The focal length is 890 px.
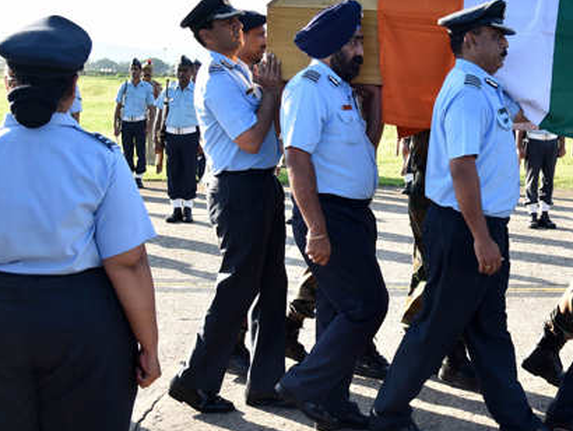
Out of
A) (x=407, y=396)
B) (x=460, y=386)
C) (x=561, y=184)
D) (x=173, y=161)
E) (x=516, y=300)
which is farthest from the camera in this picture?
(x=561, y=184)

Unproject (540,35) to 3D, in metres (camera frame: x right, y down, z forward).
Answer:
(1.33, -0.94, 4.58)

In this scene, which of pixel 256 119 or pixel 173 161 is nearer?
pixel 256 119

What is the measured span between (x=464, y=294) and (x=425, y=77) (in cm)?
132

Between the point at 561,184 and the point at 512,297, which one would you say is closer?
the point at 512,297

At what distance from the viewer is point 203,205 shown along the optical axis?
1242cm

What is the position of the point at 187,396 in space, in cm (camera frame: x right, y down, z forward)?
(-50, 91, 456)

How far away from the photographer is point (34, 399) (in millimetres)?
2405

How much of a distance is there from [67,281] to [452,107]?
6.87 feet

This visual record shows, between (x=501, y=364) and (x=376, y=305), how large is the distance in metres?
0.64

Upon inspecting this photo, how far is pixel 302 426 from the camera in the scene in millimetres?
4470

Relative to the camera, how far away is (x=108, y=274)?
2.51m

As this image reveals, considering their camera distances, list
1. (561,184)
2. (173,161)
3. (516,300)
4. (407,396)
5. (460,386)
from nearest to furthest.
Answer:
(407,396), (460,386), (516,300), (173,161), (561,184)

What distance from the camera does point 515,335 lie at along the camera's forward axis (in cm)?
590

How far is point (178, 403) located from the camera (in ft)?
15.7

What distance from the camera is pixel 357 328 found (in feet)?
13.9

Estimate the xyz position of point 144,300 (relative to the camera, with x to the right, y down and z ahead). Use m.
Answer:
(-0.40, 0.24, 2.53)

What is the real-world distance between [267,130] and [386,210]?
7392 mm

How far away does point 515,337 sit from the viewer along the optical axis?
587 cm

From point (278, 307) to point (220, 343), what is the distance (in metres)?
0.41

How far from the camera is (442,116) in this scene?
400 centimetres

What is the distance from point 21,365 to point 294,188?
201cm

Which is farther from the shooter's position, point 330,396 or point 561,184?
point 561,184
